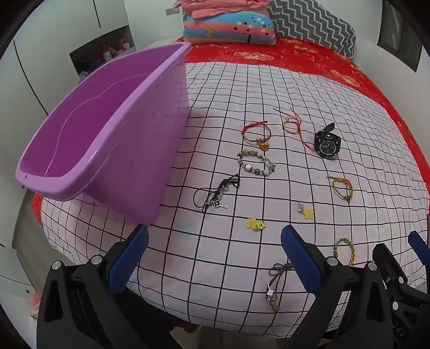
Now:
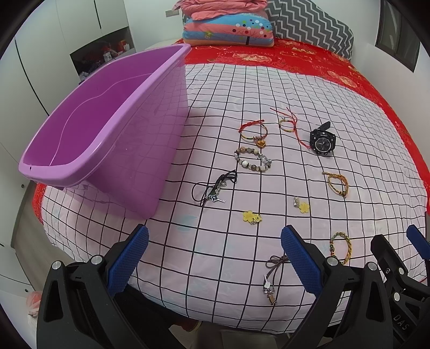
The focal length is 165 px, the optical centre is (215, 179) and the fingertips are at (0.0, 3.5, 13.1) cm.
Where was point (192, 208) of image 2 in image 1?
[194, 215]
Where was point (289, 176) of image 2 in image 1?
[293, 180]
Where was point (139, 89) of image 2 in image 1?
[138, 89]
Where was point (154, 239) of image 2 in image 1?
[154, 246]
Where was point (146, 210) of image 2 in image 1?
[146, 216]
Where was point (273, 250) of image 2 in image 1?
[277, 257]
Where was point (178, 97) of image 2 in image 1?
[178, 96]
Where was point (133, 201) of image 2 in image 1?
[132, 209]
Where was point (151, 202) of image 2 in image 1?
[152, 208]
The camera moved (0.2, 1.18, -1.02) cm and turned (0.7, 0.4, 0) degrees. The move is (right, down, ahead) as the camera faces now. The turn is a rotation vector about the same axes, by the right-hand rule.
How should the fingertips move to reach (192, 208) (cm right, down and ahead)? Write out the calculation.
Same point in image 1: (194, 215)
Lens distortion: small
Without the rotation = (194, 215) rotated by (-0.7, -0.4, 0) degrees = (193, 217)
Shift in y = 217 - 208 = 9 px, too small to triangulate
Estimated depth ≈ 27.4 cm
Right of the camera ≈ -3.8 cm
Down from the camera ≈ 5.0 cm
Offset = (right, down, depth) - fingertips = (-3.8, 5.0, 27.4) - (0.0, 3.5, 13.1) = (-3.8, 1.5, 14.3) cm
Between the fingers? no
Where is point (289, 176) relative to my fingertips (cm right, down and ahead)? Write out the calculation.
Same point in image 1: (293, 180)
Lens distortion: small
Without the rotation = (293, 180) rotated by (-0.7, -0.4, 0) degrees = (292, 182)
Shift in y = 182 - 176 = 6 px, too small to triangulate
Estimated depth ≈ 29.6 cm
Right of the camera ≈ 14.2 cm
Down from the camera ≈ -0.6 cm
Offset = (right, down, depth) - fingertips = (14.2, -0.6, 29.6) - (0.0, 3.5, 13.1) = (14.2, -4.1, 16.5) cm
Between the fingers? no
